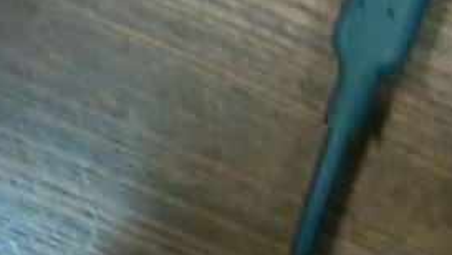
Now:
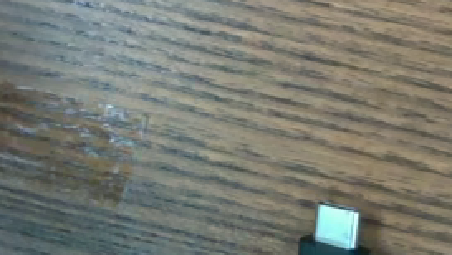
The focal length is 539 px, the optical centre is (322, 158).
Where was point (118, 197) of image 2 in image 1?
out of view
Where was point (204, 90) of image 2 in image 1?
out of view
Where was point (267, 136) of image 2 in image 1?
out of view
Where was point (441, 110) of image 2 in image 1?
out of view
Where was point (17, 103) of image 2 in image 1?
out of view
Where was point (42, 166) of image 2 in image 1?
out of view
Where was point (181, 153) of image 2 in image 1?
out of view
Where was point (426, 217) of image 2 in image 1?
out of view
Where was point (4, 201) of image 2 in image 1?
out of view
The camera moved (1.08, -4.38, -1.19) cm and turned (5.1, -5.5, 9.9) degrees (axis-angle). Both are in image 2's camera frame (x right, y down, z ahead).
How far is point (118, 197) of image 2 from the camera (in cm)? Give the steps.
Same point in image 1: out of view, so can't triangulate
Depth ≈ 9.7 cm
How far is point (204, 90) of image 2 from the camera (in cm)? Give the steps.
Same point in image 1: out of view, so can't triangulate
Depth ≈ 9.4 cm
